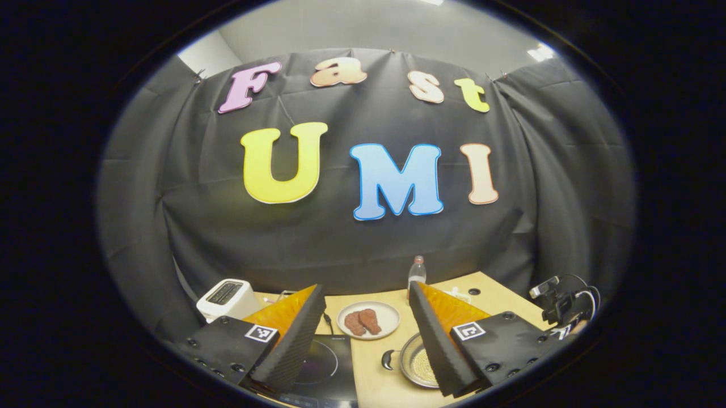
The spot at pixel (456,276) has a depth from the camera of 71 cm.
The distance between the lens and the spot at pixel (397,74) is 65 cm.
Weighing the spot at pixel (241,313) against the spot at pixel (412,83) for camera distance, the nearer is the spot at pixel (241,313).
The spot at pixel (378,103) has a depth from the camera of 64 cm.
